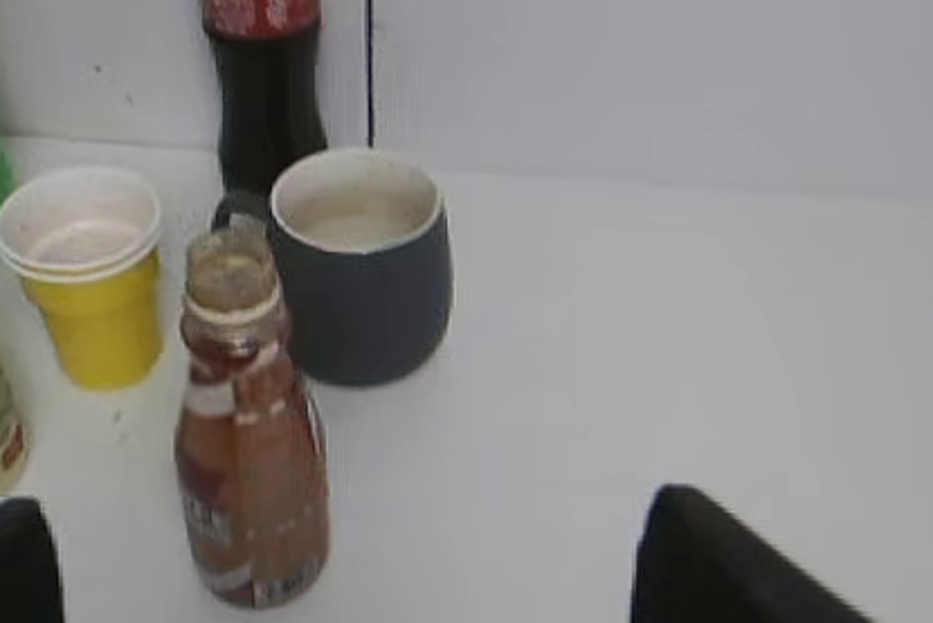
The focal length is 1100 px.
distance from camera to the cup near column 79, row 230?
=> roughly 518 millimeters
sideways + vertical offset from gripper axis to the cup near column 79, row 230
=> 120 millimeters left, then 91 millimeters down
